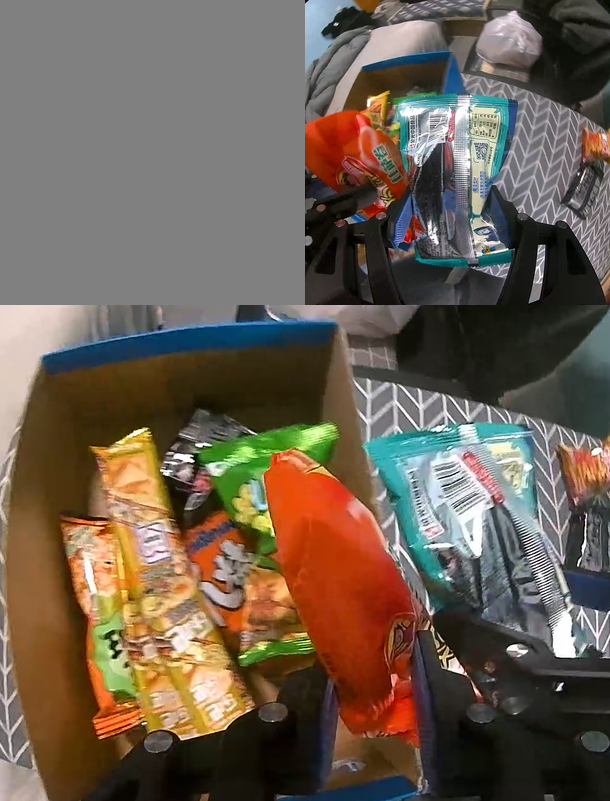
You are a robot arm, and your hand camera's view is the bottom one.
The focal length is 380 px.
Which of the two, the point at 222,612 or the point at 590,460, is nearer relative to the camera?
the point at 222,612

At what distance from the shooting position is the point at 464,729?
71 mm

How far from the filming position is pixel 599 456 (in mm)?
309

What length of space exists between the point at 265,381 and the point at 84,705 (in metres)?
0.29

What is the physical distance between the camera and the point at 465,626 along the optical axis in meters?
0.13

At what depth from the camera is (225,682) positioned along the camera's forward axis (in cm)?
21.3

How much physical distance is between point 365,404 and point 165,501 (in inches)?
8.39

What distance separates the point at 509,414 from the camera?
36.0 centimetres

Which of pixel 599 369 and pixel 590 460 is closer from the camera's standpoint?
pixel 590 460

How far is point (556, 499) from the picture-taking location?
1.142 ft

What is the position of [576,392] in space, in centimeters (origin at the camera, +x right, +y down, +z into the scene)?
(64.0, -39.2, 68.5)

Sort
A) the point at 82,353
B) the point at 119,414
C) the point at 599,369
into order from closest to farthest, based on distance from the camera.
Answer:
1. the point at 82,353
2. the point at 119,414
3. the point at 599,369

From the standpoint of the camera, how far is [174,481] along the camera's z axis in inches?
10.65

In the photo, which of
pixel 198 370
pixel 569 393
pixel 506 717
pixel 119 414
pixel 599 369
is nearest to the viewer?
pixel 506 717

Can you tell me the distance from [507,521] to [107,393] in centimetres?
29.4

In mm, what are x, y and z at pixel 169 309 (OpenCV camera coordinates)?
(-539, -864, 1123)

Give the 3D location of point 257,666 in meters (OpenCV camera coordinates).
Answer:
(-0.037, 0.083, 0.272)

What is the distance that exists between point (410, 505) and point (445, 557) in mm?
26

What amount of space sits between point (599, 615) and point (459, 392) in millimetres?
331

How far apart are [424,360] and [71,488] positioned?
24.48 inches

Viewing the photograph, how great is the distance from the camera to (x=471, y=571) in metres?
0.14

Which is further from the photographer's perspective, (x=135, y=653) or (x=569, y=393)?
(x=569, y=393)

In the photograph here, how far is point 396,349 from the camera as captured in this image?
2.014 ft
